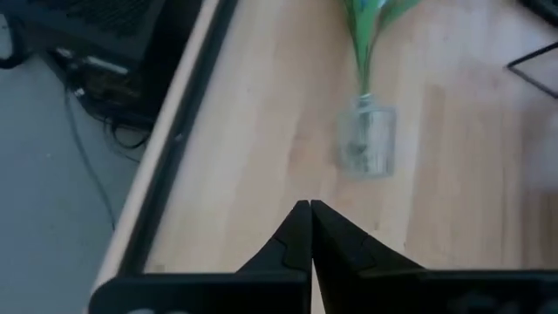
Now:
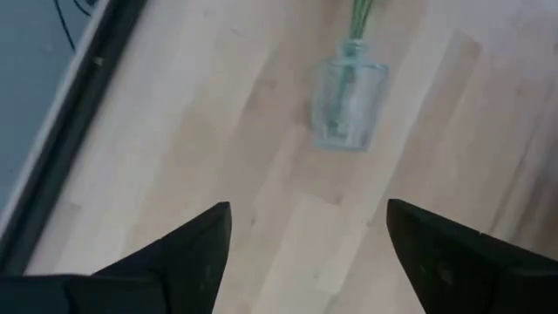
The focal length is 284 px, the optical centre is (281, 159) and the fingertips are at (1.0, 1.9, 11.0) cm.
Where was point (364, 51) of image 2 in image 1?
[372, 101]
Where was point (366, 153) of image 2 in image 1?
[390, 178]
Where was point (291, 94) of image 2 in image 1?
[321, 142]
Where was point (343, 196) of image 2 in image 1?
[380, 220]
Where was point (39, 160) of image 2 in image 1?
[139, 220]
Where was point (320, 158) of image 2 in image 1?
[355, 188]
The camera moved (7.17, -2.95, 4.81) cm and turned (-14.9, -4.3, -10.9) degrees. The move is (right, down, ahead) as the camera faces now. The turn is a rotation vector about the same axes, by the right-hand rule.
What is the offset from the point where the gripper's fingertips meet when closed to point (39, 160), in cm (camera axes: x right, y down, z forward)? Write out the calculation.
In image 1: (139, 220)
Lens distortion: small
Without the rotation = (139, 220) rotated by (14.9, 4.3, 10.9) degrees = (164, 120)
Shift in x = 164 - 39 = 125 px
Pixels from centre = 164 - 281 = -117 px
Depth = (focal length · move right - pixels from centre · move ahead) / shift = (284 · 7.17 - (-117) · 4.81) / 125 = (2036.28 - (-562.77)) / 125 = 2599.05 / 125 = 20.8 cm
Right of the camera ≈ -18.0 cm
Down from the camera ≈ 0.1 cm
From the fingertips = (right, down, depth) - fingertips = (-18.0, 0.1, 20.8) - (1.0, 1.9, 11.0) = (-19.0, -1.8, 9.8) cm
Between the fingers? no
